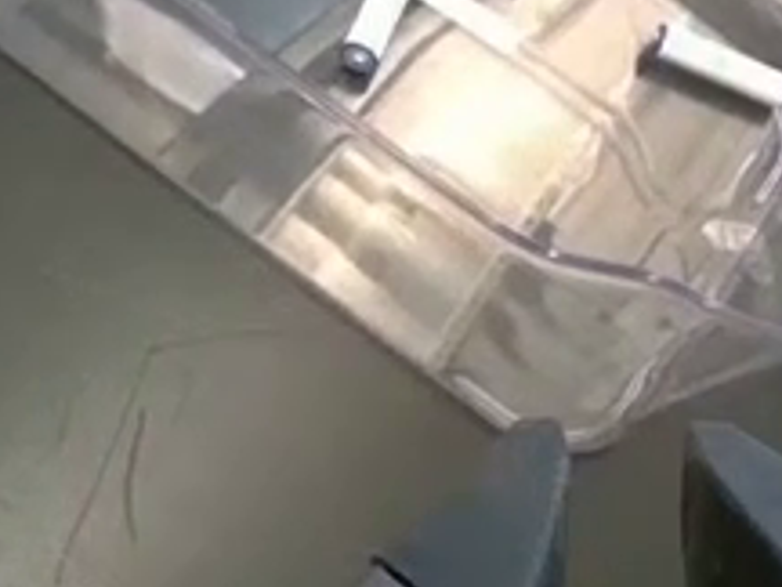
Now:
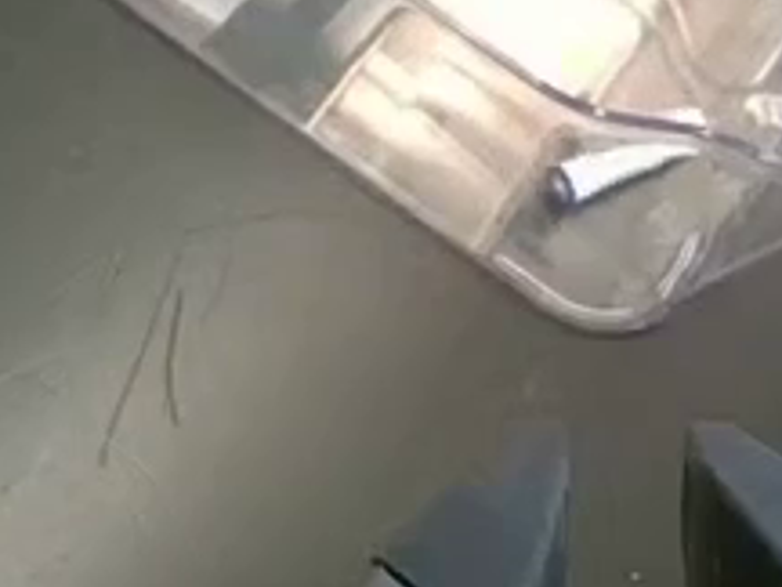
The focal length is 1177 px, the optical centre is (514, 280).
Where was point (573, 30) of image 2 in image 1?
[534, 155]
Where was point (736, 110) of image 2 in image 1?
[693, 232]
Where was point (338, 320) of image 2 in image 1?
[296, 439]
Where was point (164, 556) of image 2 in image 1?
out of view
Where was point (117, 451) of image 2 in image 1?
[72, 568]
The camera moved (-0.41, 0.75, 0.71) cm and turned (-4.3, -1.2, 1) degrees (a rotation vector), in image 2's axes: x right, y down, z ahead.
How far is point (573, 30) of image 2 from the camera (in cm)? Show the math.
Match in image 1: (534, 155)
Lens distortion: small
With the camera's turn undone = (534, 155) rotated by (4.3, 1.2, -1) degrees = (556, 64)
Disparity in y = 64 - 30 = 34 px
Pixels from centre = 64 - 280 = -216 px
Depth = (focal length * move down - pixels from centre * move ahead) / disparity = (1177 * 0.75 - (-216) * 0.71) / 34 = (882.75 - (-153.36)) / 34 = 1036.11 / 34 = 30.5 cm
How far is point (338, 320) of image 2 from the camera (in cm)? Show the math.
Match in image 1: (296, 439)
Lens distortion: small
With the camera's turn undone = (296, 439) rotated by (4.3, 1.2, -1) degrees = (325, 353)
Disparity in y = 353 - 320 = 33 px
Pixels from centre = 353 - 280 = 73 px
Depth = (focal length * move down - pixels from centre * move ahead) / disparity = (1177 * 0.75 - 73 * 0.71) / 33 = (882.75 - 51.83) / 33 = 830.92 / 33 = 25.2 cm
